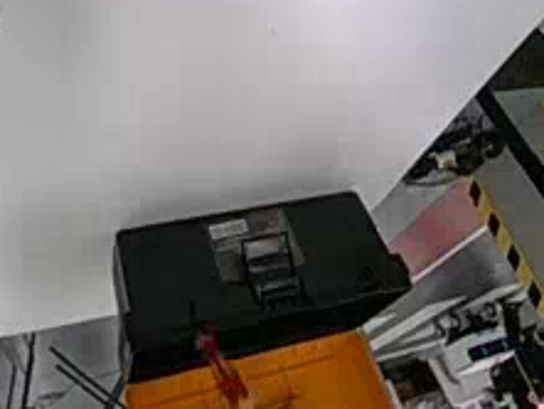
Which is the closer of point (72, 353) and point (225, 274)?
point (225, 274)

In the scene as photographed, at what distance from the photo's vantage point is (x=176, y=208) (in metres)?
0.63

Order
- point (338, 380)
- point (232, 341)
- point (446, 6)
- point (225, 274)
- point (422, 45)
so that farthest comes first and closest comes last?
point (338, 380) > point (232, 341) > point (225, 274) > point (422, 45) > point (446, 6)

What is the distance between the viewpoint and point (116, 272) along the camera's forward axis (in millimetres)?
642

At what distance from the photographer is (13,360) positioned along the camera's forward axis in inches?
118.68

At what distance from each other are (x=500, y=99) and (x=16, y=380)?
3146 millimetres

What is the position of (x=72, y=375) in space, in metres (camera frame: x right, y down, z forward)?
(-1.360, 1.174, 3.532)

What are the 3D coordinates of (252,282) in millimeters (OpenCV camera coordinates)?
(-25, 89, 621)

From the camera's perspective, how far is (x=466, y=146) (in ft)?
8.71

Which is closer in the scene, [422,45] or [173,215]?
[422,45]

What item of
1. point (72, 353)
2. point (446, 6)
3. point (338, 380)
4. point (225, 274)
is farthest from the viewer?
point (72, 353)

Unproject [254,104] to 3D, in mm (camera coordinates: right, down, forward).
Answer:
(-17, -93, 498)

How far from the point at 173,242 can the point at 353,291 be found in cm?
22.0

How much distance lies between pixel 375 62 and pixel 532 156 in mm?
1417

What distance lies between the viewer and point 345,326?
31.99 inches

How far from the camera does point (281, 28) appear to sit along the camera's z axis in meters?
0.42

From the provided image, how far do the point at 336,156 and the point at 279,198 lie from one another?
0.312ft

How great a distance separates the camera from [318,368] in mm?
831

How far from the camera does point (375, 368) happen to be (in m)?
0.82

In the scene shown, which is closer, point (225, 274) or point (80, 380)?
point (225, 274)

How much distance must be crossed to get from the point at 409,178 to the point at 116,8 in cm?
250.2

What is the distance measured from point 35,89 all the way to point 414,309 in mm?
6400

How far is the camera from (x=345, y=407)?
31.66 inches
